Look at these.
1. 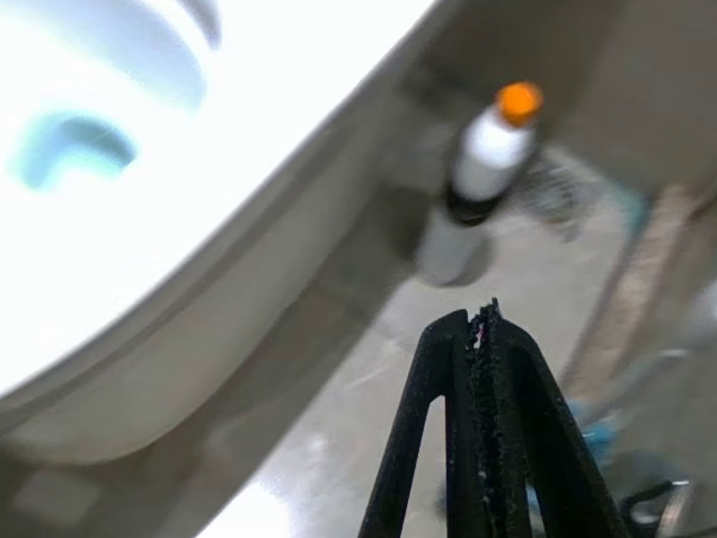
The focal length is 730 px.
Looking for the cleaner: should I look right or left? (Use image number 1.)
Right

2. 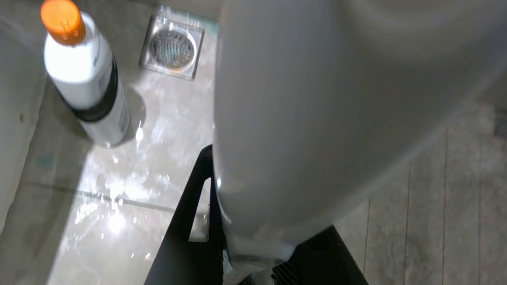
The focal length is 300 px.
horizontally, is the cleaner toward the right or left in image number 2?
Left

